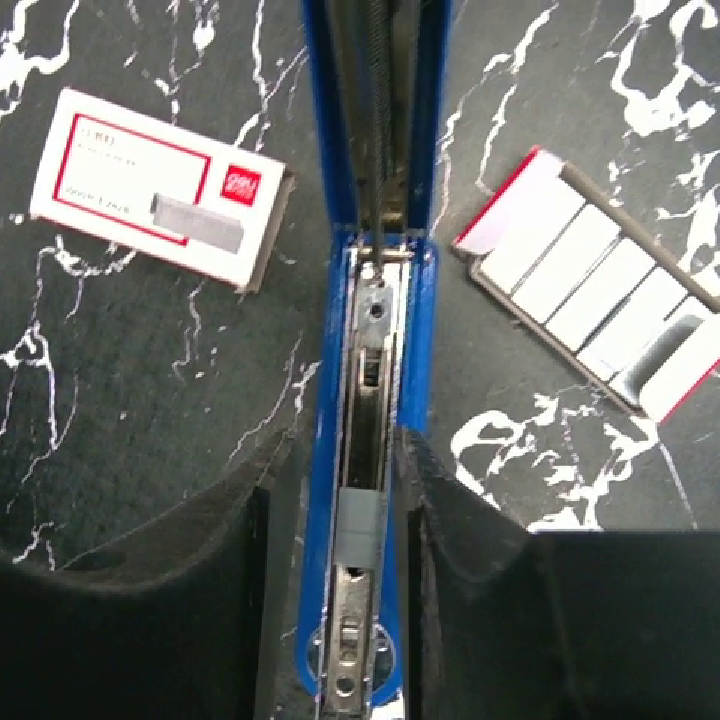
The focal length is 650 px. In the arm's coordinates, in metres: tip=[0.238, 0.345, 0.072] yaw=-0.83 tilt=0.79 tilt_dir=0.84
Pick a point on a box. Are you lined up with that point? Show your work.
Box: pixel (177, 195)
Going straight down, the gripper lands at: (355, 424)
Gap right in the image ≈ -0.052 m
Gap up in the image ≈ 0.063 m
Image right, in the arm's axes = (cos(yaw), sin(yaw)) = (cos(-0.83), sin(-0.83)) = (0.675, -0.738)
Image up, in the arm's axes = (-sin(yaw), cos(yaw)) = (0.738, 0.675)
Move = gap right × image right + gap up × image up = -0.052 × (0.675, -0.738) + 0.063 × (0.738, 0.675) = (0.011, 0.081) m
Goal = tip + move = (0.238, 0.345) + (0.011, 0.081) = (0.249, 0.426) m
Distance to move = √(0.011² + 0.081²) = 0.082 m
Lined up (within 0.02 m)? 0.082 ≥ 0.02, so no
